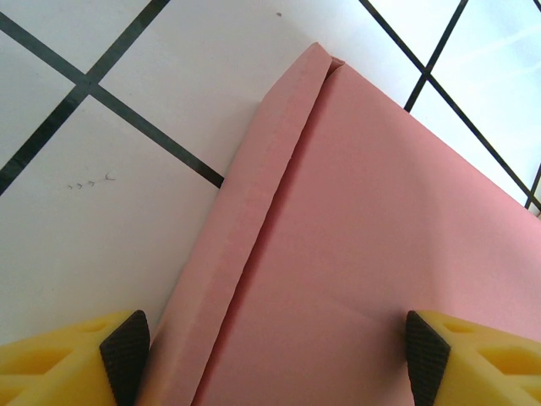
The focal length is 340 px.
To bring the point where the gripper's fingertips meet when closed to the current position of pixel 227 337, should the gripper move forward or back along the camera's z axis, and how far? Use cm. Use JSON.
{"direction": "back", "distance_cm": 2.2}

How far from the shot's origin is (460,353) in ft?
0.219

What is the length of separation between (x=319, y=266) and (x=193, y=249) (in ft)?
0.147

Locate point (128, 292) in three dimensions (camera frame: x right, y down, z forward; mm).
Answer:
(-42, 26, 100)

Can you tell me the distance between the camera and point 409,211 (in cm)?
9.4

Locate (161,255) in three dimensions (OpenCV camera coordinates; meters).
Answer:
(-0.033, 0.016, 0.104)

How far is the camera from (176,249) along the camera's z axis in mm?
106

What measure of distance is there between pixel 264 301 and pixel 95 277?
0.053 metres

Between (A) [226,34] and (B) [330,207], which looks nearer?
(B) [330,207]

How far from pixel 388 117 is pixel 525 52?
0.514ft

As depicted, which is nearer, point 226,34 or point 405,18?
point 226,34

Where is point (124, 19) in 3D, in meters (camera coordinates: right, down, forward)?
(-0.044, -0.056, 0.101)

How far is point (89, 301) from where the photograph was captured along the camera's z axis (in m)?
0.095

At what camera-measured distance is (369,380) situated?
8.6 centimetres

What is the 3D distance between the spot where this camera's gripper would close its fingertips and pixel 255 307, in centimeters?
2.3

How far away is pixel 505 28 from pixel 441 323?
0.182 metres

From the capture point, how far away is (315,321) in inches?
3.17

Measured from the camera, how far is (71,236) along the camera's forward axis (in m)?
0.094

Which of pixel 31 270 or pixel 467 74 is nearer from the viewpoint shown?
pixel 31 270

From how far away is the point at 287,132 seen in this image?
0.265 ft

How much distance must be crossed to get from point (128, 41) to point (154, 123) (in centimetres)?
2.6

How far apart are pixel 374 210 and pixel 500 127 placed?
0.448 ft

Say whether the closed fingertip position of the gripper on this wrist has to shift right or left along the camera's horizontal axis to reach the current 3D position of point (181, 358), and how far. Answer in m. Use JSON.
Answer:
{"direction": "left", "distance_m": 0.019}

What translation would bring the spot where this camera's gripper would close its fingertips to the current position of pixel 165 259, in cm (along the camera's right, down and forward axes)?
(-3.4, -1.7, 1.1)

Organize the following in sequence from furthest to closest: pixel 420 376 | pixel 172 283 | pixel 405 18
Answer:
pixel 405 18 → pixel 172 283 → pixel 420 376

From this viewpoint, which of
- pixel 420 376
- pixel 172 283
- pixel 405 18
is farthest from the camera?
pixel 405 18

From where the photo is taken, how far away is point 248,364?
0.073 m
